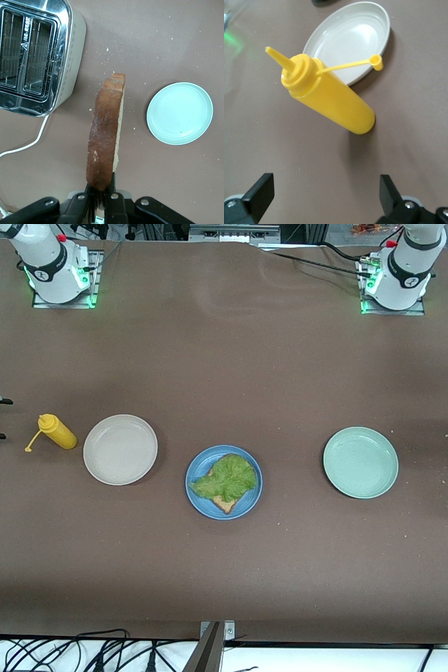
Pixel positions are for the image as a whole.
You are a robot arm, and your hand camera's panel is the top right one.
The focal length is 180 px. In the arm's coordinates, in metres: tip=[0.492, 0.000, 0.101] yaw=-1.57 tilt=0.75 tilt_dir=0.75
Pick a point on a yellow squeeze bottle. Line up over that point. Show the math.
Yellow squeeze bottle: pixel (328, 96)
Spot straight below the gripper: (372, 181)
Gap right in the image ~ 0.007 m (measured in the arm's xy plane; from this camera angle, the point appears left of the landing spot)
Gap up in the image ~ 0.077 m
Image right, in the arm's axes = (cos(yaw), sin(yaw)) = (cos(-1.57), sin(-1.57)) = (0.001, -1.000)
Image up, in the arm's axes = (-sin(yaw), cos(yaw)) = (1.000, 0.001)
Move = gap right * image right + gap up * image up = 0.007 * (0.001, -1.000) + 0.077 * (1.000, 0.001) = (0.077, -0.007) m
New position = tip + move = (0.492, 0.000) + (0.077, -0.007) = (0.569, -0.007) m
Length of the move = sqrt(0.077**2 + (-0.007)**2) = 0.077 m
Already lined up (within 0.02 m)? 0.077 >= 0.02, so no
